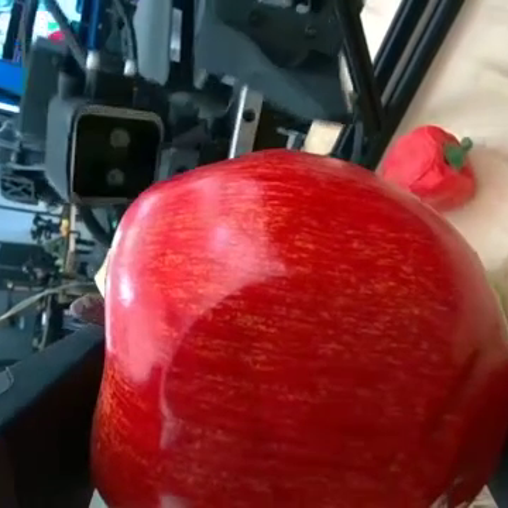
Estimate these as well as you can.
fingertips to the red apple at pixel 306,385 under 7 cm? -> Yes.
